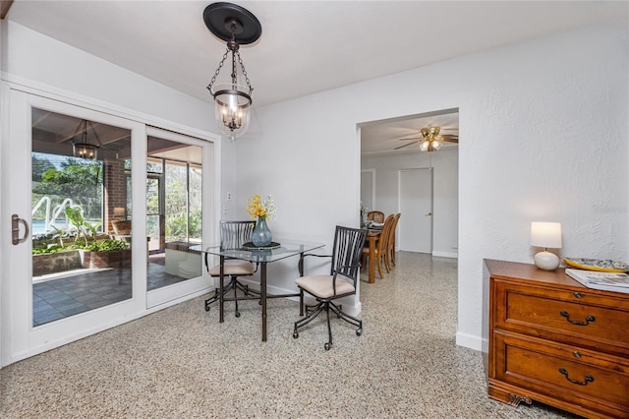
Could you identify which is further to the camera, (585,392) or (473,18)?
(473,18)

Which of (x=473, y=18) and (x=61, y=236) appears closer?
(x=473, y=18)

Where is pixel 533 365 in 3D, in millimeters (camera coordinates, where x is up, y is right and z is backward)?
(-934, 1311, -1517)

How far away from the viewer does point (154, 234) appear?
2.94 metres

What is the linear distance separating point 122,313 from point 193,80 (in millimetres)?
2511

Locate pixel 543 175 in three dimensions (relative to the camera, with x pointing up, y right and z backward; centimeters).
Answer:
(26, 174, -192)

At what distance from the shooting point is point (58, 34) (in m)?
2.00

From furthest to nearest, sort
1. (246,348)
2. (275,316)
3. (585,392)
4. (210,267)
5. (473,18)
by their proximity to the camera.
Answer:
(210,267), (275,316), (246,348), (473,18), (585,392)

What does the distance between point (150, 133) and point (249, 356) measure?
2520 millimetres

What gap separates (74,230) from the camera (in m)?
2.30

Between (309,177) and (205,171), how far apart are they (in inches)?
58.2

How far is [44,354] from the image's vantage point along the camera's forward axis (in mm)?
2008

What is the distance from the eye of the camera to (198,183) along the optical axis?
3418mm

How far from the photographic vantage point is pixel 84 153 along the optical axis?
2.34m

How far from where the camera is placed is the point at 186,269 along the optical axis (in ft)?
10.7

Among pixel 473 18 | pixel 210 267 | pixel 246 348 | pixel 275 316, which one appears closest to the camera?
pixel 473 18

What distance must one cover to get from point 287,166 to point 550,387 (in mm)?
2915

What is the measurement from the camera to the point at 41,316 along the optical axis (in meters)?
2.07

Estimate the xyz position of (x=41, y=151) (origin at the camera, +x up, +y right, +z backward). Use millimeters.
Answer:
(474, -2248, -2086)

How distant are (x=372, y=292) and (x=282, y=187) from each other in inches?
73.7

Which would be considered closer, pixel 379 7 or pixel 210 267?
pixel 379 7

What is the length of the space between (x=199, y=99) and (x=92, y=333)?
2746mm

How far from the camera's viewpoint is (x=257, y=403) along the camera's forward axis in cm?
154
